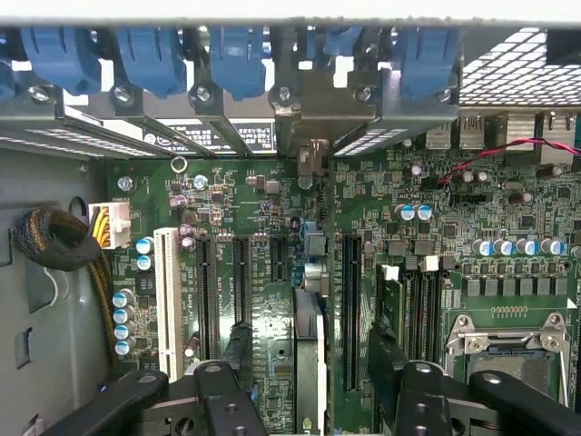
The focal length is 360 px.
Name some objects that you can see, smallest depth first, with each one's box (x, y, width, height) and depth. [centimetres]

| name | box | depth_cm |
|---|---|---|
| blue plastic latch | [116, 27, 70, 71] | 7.5 |
| blue plastic latch | [21, 27, 81, 68] | 7.6 |
| blue plastic latch | [395, 27, 64, 73] | 7.7 |
| blue plastic latch | [210, 26, 56, 75] | 7.7 |
| blue plastic latch | [323, 25, 40, 31] | 8.1 |
| white power connector | [88, 202, 43, 48] | 18.3 |
| silver capacitor | [169, 194, 19, 15] | 18.8 |
| white PCI slot | [153, 228, 31, 154] | 18.8 |
| silver capacitor | [113, 288, 22, 20] | 19.5 |
| silver capacitor | [113, 305, 22, 19] | 19.5 |
| silver capacitor | [113, 321, 23, 20] | 19.5 |
| black expansion slot | [196, 236, 25, 125] | 19.6 |
| black expansion slot | [270, 235, 18, 47] | 19.7 |
| silver capacitor | [115, 336, 21, 20] | 19.7 |
| silver capacitor | [493, 239, 21, 17] | 19.7 |
| black expansion slot | [342, 234, 20, 157] | 19.8 |
| silver capacitor | [540, 238, 24, 18] | 19.9 |
| black expansion slot | [232, 236, 20, 88] | 20.1 |
| green motherboard | [108, 148, 473, 286] | 20.6 |

